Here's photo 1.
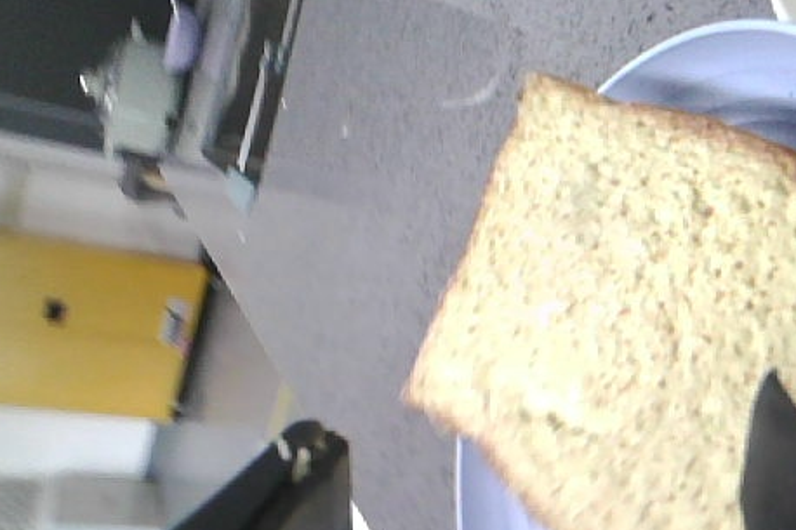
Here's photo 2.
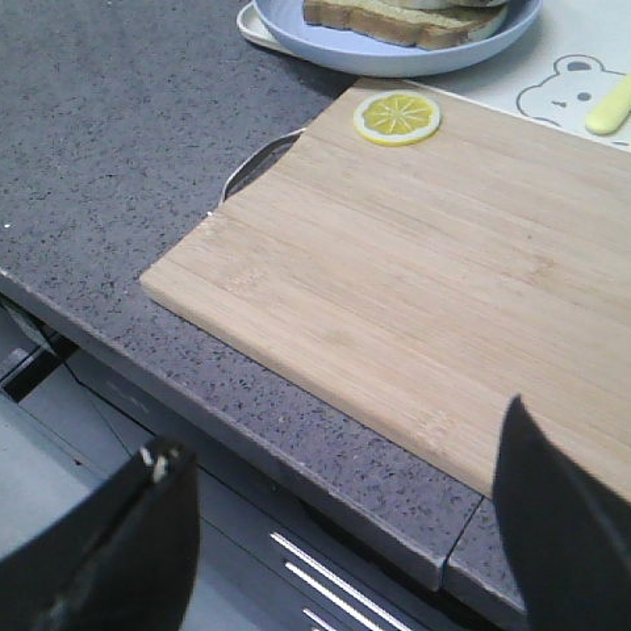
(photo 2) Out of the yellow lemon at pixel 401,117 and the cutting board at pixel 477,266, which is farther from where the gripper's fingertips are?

yellow lemon

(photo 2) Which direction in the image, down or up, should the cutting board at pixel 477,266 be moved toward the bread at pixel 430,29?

up

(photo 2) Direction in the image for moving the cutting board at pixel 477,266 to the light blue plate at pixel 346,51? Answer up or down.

up

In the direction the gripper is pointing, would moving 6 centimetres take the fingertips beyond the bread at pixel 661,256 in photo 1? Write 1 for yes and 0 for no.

0

